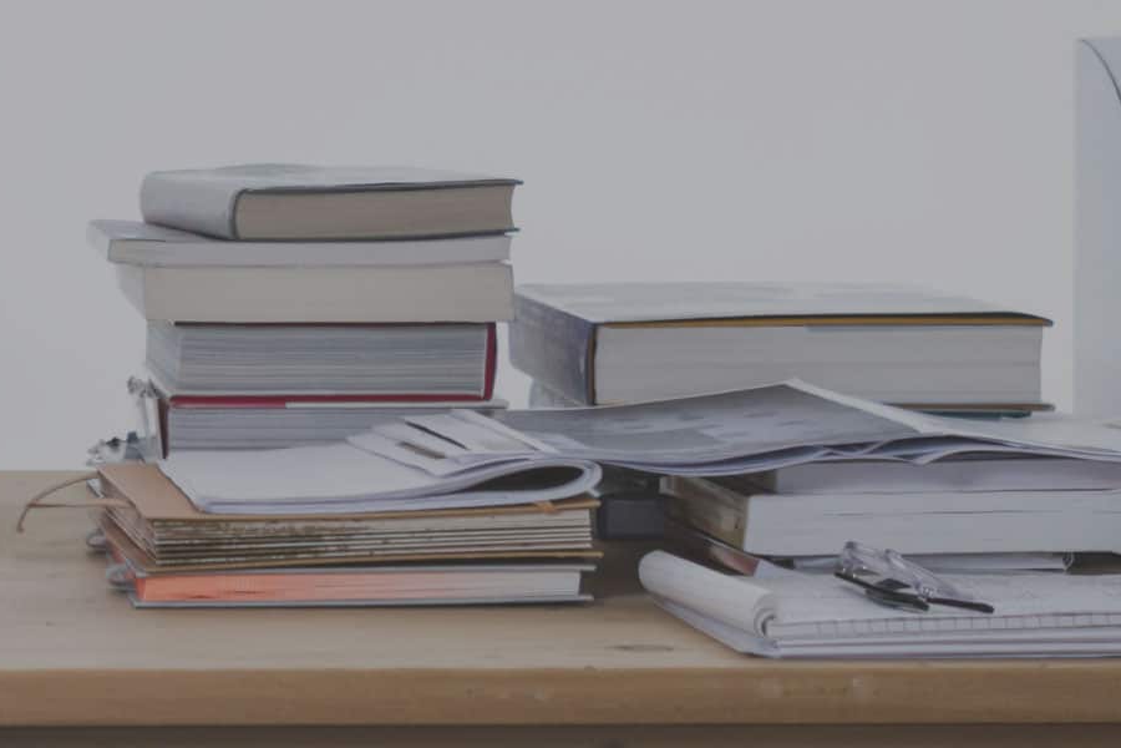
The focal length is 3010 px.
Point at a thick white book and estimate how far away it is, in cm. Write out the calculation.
Position in the image: (775, 344)
Opposite edges: (510, 329), (1040, 349)
Size in pixels = √((1040 − 510)² + (349 − 329)²) = 530 px
Actual size ≈ 31.9 cm
Distance from the camera = focal length × actual size ÷ size in pixels = 3010 × 31.9 ÷ 530 = 181.2 cm
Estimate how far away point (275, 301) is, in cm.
177.9
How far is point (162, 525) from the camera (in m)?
1.593
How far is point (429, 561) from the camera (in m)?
1.609
